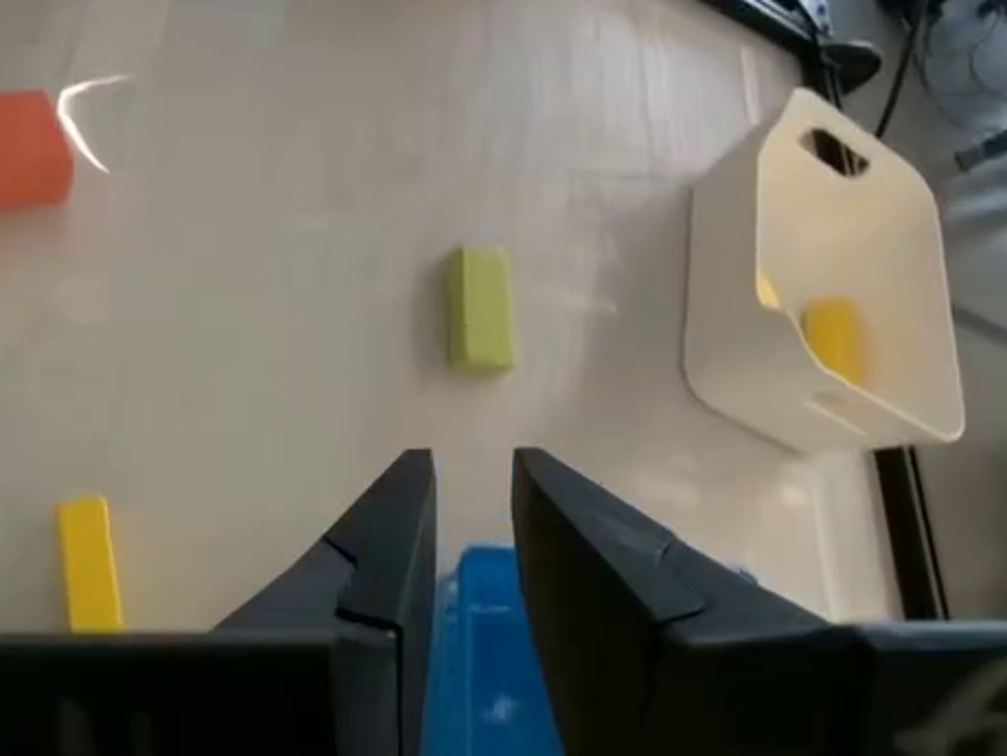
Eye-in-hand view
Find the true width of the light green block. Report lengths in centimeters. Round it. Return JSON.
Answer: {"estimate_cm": 3}
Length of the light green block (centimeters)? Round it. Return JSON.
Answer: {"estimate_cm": 6}
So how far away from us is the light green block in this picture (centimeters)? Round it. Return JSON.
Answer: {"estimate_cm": 35}
